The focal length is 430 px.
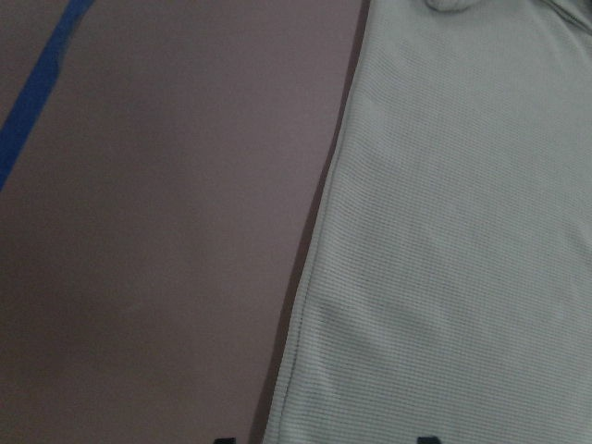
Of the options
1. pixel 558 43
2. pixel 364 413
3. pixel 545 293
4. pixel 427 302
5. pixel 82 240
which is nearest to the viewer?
pixel 82 240

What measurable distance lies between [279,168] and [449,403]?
13.5 cm

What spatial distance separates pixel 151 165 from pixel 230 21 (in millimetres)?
81

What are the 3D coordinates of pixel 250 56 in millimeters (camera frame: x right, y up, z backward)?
(-22, 80, -204)

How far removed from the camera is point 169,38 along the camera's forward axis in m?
0.193

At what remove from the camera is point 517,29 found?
265 millimetres

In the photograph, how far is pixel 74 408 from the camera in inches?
6.13

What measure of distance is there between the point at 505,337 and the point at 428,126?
116 mm

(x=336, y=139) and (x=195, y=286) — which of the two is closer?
(x=195, y=286)

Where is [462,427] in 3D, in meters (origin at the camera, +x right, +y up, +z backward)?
(0.078, -0.096, -0.202)

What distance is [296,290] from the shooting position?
0.190m

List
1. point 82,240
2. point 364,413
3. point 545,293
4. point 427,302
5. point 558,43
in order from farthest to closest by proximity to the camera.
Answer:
point 558,43 → point 545,293 → point 427,302 → point 364,413 → point 82,240

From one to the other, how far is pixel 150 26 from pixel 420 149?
0.142m

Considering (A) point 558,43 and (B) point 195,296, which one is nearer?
(B) point 195,296

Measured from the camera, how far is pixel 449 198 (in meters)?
0.225

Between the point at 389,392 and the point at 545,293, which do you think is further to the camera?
the point at 545,293

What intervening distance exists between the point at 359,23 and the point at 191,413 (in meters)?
0.204

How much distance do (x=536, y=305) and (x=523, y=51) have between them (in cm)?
15.4

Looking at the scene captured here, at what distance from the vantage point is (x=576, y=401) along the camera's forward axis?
8.95 inches

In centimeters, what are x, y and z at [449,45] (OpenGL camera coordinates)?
(8.7, 10.2, -24.4)

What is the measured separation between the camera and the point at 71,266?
0.163 metres

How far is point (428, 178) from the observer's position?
0.223m

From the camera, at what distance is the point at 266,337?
0.182 metres
